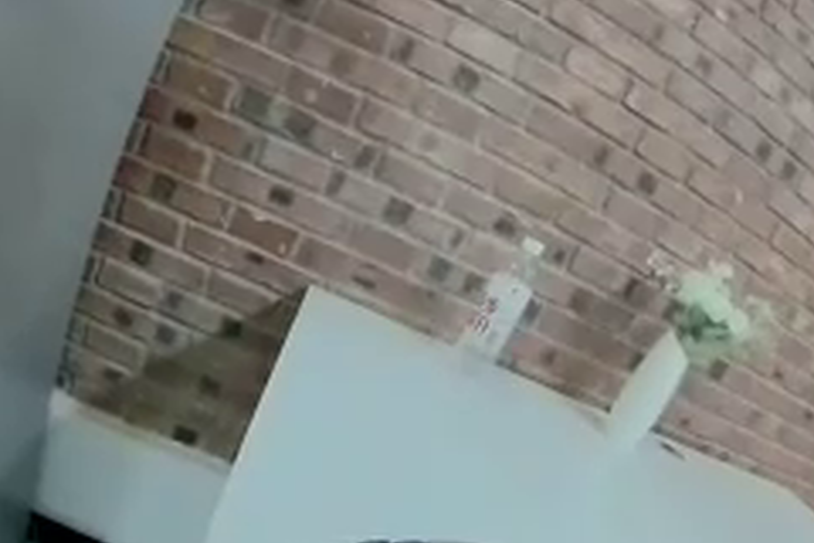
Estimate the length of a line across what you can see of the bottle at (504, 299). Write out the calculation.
Physical size ≈ 18.9 cm
Edge pixels: (475, 355), (536, 242)
Size in the image = √((536 − 475)² + (355 − 242)²) = 128 px
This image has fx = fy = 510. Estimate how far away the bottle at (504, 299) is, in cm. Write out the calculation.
Distance = focal length × physical size / size in the image = 510 × 18.9 / 128 = 75.3 cm
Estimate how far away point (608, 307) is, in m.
0.876
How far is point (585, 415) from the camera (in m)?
0.851
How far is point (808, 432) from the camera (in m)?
1.013
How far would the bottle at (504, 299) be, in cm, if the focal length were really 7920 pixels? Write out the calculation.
Distance = focal length × physical size / size in the image = 7920 × 18.9 / 128 = 1169.4 cm
